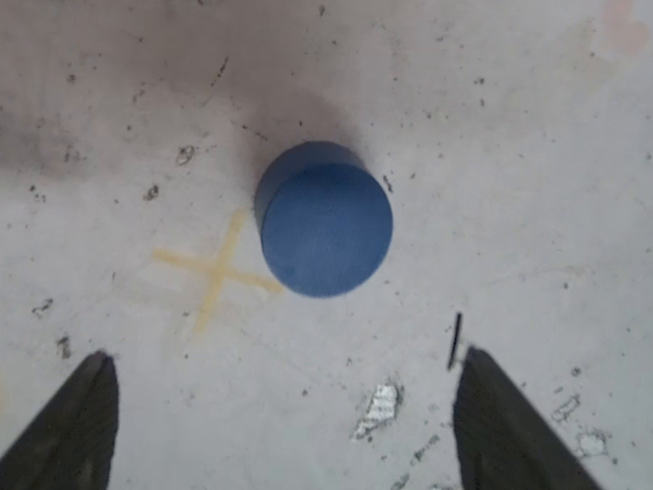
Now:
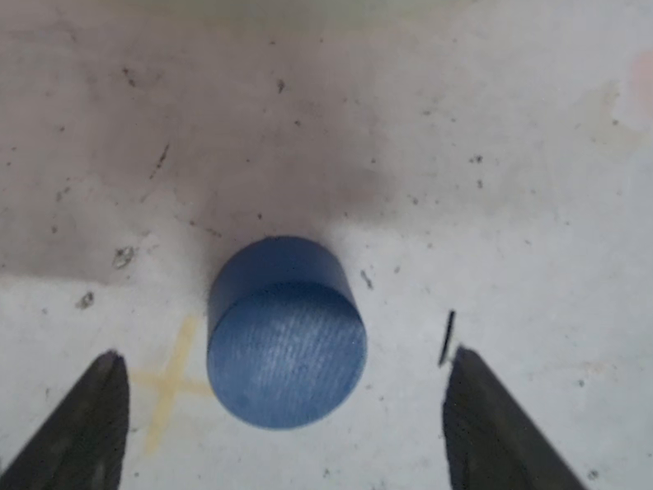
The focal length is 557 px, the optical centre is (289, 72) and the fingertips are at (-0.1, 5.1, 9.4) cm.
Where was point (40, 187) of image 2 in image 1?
[119, 90]
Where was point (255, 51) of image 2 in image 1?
out of view
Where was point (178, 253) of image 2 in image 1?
[231, 153]
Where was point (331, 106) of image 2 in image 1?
[362, 30]
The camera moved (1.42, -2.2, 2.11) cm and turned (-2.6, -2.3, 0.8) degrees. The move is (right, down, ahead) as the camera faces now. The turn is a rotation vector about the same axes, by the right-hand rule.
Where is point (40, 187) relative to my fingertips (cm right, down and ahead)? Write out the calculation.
In image 1: (119, 90)
Lens distortion: small
Without the rotation = (119, 90) rotated by (2.6, 2.3, -0.8) degrees = (143, 67)
Disparity in y = 67 - 187 = -120 px
Pixels from centre = 67 - 72 = -5 px
Depth = (focal length * move down - pixels from centre * move ahead) / disparity = (557 * (-2.2) - (-5) * 2.11) / (-120) = (-1225.4 - (-10.55)) / (-120) = -1214.85 / (-120) = 10.1 cm
Right of the camera = (x - centre x) * depth / focal length = (40 - 289) * 10.1 / 557 = -4.5 cm
Down from the camera = (y - centre y) * depth / focal length = (187 - 72) * 10.1 / 557 = 2.1 cm
From the fingertips = (right, down, depth) - fingertips = (-4.5, 2.1, 10.1) - (-0.1, 5.1, 9.4) = (-4.4, -3.0, 0.7) cm
If I closed now, would that point be between the fingertips? no
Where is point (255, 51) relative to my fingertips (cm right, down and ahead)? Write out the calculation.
In image 1: out of view, so can't triangulate
Depth by eye ~ 10.6 cm
Right of the camera = (x - centre x) * depth / focal length = (255 - 289) * 10.6 / 557 = -0.6 cm
Down from the camera = (y - centre y) * depth / focal length = (51 - 72) * 10.6 / 557 = -0.4 cm
From the fingertips = (right, down, depth) - fingertips = (-0.6, -0.4, 10.6) - (-0.1, 5.1, 9.4) = (-0.5, -5.5, 1.2) cm
If I closed now, would that point be between the fingertips? no
